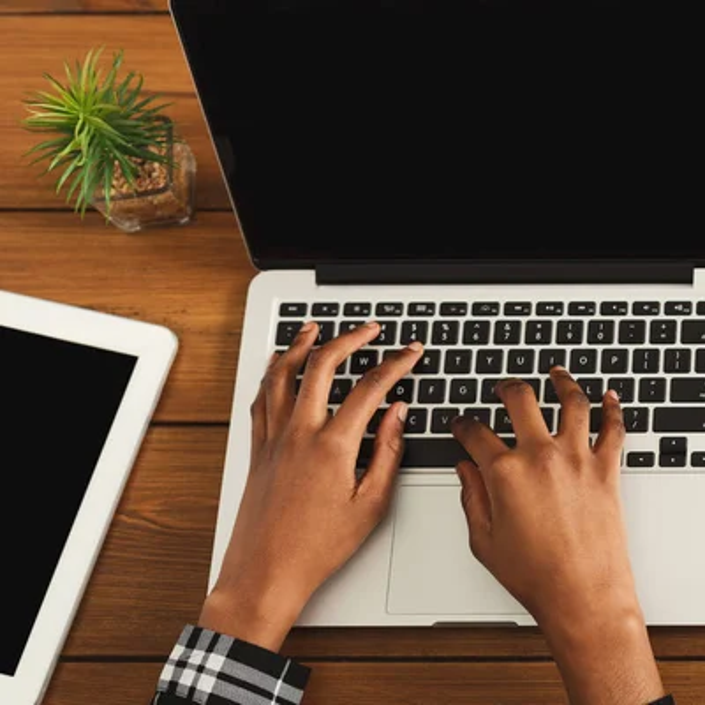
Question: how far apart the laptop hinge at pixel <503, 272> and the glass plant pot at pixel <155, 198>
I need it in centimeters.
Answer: 22.5 cm

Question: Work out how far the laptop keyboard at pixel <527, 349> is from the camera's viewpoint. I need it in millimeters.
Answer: 1008 mm

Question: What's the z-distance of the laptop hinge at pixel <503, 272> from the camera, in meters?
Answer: 1.022 m

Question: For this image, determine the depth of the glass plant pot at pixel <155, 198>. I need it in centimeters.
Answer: 104.5 cm

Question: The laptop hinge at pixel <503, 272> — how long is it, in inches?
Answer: 9.1 in

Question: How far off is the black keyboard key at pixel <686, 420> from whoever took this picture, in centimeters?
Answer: 98.5 cm

